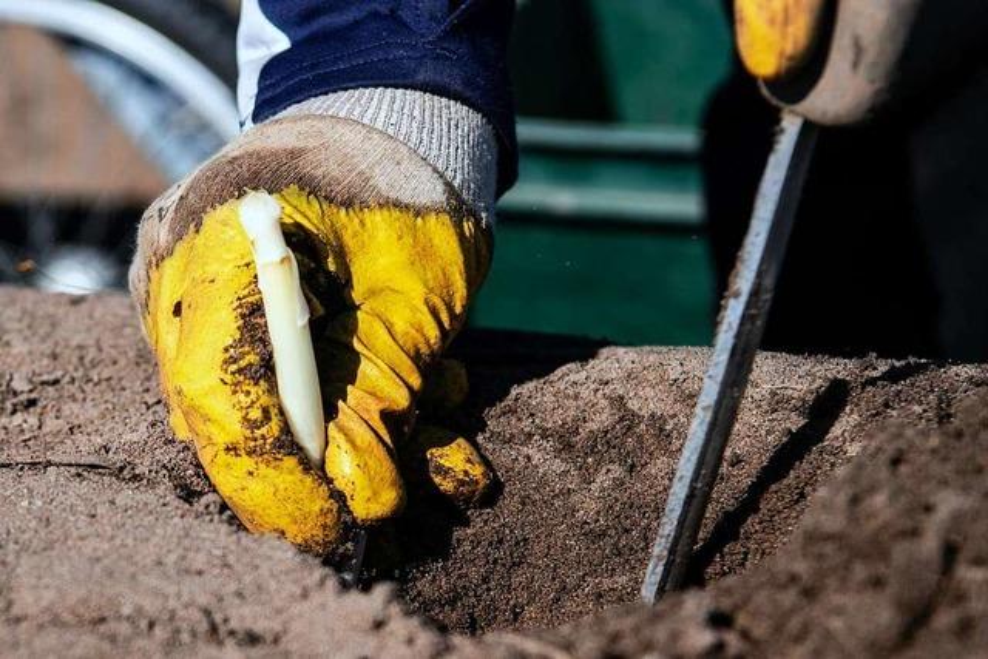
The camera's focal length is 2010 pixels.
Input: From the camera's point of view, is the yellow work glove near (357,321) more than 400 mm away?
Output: Yes
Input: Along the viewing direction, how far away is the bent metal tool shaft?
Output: Around 663 mm
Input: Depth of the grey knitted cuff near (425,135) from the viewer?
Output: Around 798 mm
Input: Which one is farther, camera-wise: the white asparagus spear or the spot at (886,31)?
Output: The white asparagus spear
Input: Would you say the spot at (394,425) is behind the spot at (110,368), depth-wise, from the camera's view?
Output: No
